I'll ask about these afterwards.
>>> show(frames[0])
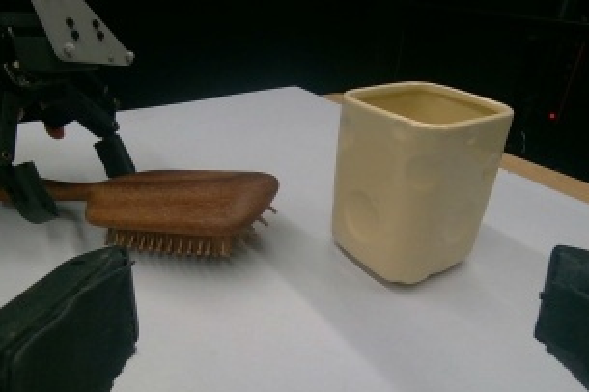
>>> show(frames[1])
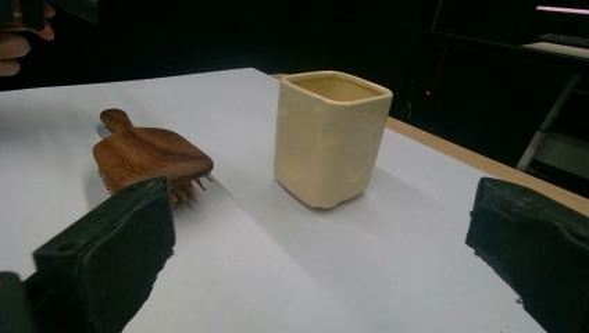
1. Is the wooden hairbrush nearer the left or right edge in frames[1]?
left
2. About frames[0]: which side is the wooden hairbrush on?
left
